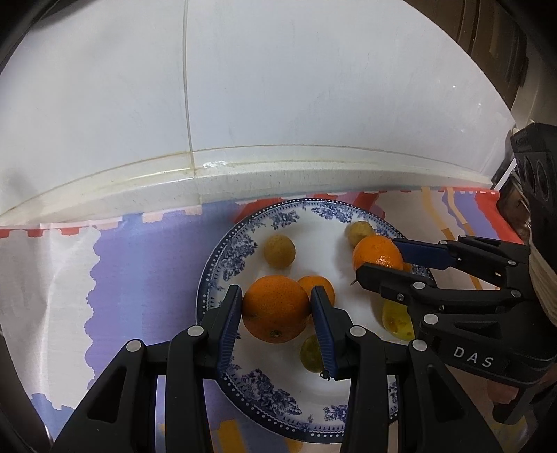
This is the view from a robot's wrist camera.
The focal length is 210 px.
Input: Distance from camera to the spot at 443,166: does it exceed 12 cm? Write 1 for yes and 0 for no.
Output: 1
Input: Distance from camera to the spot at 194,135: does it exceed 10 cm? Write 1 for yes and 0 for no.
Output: 1
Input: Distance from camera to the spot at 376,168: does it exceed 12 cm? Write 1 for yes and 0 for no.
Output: 1
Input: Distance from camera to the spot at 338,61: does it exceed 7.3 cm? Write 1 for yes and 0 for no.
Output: 1
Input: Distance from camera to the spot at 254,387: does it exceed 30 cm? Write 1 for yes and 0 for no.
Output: 0
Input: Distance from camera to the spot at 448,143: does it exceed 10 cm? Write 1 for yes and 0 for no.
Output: 1
